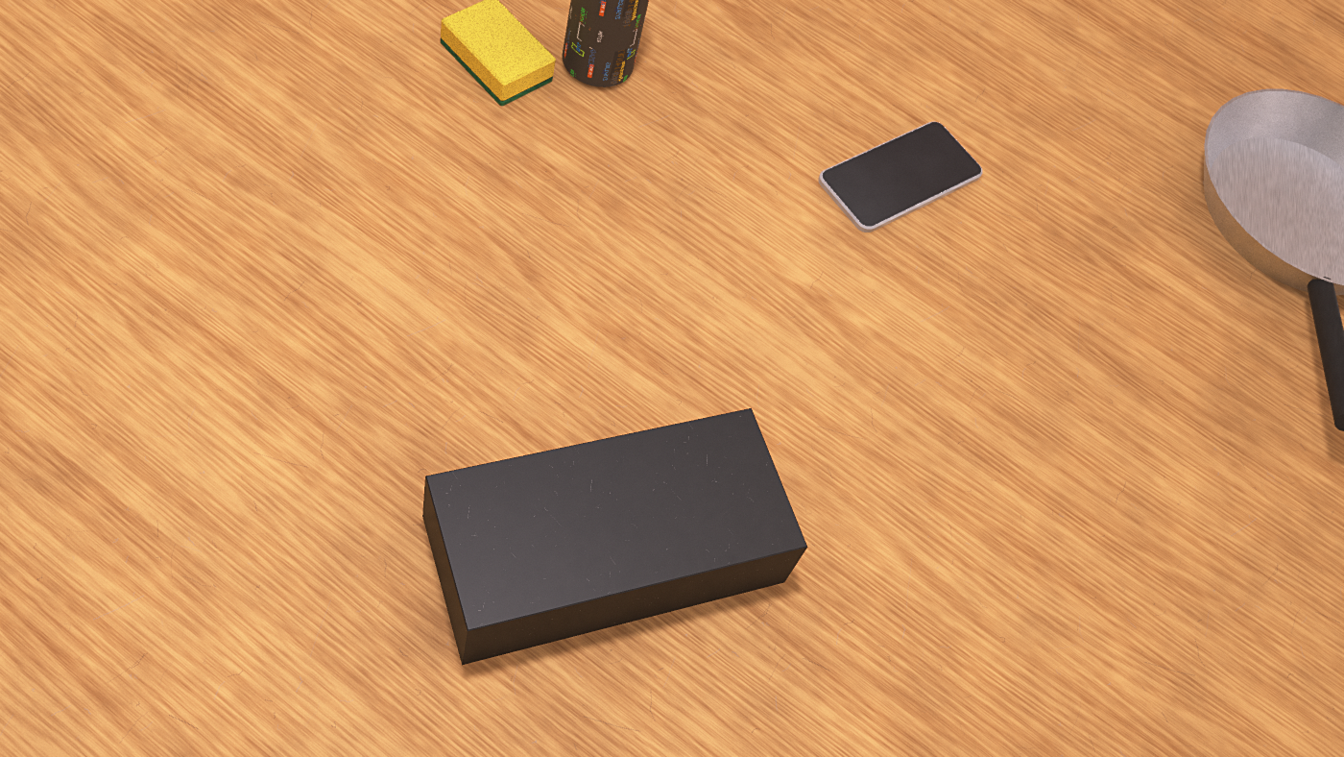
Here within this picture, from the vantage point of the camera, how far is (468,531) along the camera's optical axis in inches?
35.35

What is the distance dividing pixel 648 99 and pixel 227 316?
0.427 meters

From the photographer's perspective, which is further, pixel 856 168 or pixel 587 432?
pixel 856 168

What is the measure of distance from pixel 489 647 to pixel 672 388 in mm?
267

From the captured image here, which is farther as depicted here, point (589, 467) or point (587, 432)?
point (587, 432)

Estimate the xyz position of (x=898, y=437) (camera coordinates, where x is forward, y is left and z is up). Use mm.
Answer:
(1081, -182, -48)

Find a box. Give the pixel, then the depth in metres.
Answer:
[608, 532], 0.917 metres

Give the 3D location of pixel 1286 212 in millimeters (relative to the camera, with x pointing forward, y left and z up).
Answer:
(1294, -593, 160)

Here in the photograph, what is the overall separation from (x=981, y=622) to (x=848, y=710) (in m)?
0.132

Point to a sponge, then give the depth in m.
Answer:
[497,51], 1.177 m

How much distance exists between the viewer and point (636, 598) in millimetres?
916

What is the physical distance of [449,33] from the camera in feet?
3.890

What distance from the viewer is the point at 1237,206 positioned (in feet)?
4.220

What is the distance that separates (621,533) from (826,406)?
0.799ft

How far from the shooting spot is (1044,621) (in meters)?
1.019

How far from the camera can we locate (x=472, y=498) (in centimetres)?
91.1

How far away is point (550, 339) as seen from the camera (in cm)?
106.7

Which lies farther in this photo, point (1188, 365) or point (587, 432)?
point (1188, 365)

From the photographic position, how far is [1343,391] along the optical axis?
110.2 centimetres
